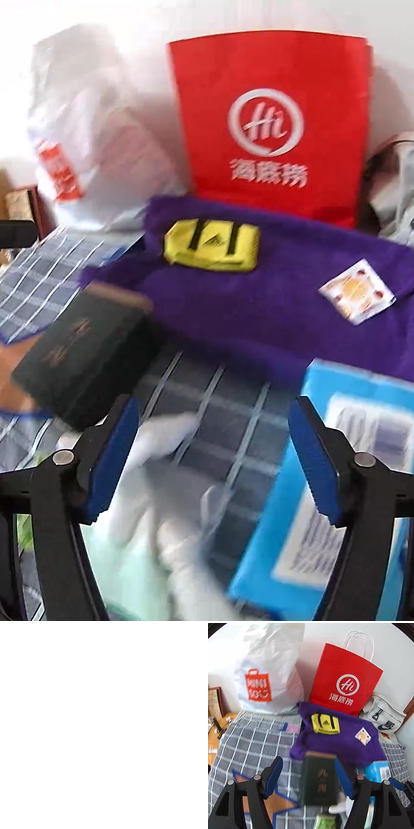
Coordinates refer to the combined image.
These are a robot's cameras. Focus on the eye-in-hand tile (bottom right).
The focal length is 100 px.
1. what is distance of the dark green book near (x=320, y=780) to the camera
17.2 centimeters
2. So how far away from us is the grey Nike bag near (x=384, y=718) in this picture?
37.8 centimeters
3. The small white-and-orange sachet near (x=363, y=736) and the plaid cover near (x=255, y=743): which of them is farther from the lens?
The small white-and-orange sachet
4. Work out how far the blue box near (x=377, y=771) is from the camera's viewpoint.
21.8 centimeters
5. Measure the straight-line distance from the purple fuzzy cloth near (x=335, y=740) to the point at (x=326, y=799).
20.7 centimeters
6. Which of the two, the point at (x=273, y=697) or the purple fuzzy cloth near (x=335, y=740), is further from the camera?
The purple fuzzy cloth near (x=335, y=740)
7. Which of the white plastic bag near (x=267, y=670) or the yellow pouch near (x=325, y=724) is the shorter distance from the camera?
The white plastic bag
